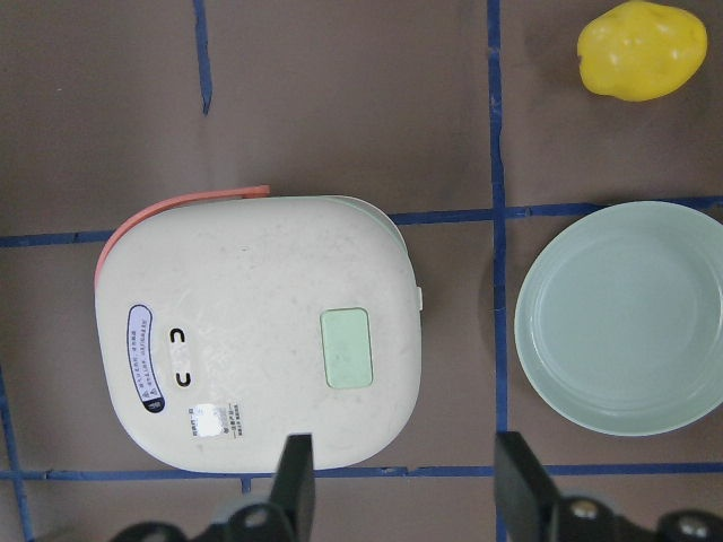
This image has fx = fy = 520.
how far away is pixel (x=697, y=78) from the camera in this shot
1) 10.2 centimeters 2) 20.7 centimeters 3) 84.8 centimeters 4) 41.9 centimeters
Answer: 4
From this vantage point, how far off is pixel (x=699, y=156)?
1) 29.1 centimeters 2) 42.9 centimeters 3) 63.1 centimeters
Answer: 2
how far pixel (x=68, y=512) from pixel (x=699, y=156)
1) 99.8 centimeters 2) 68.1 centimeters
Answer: 2
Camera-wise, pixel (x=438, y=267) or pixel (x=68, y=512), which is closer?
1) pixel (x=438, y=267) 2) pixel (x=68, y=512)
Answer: 1
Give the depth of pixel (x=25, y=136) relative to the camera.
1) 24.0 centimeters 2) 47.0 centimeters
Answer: 2
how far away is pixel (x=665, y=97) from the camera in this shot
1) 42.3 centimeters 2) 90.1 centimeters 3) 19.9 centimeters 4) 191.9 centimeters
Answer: 1
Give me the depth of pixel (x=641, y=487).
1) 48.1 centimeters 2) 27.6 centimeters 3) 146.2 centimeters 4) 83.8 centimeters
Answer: 1
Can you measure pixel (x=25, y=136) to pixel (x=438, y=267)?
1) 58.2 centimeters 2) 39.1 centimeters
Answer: 2
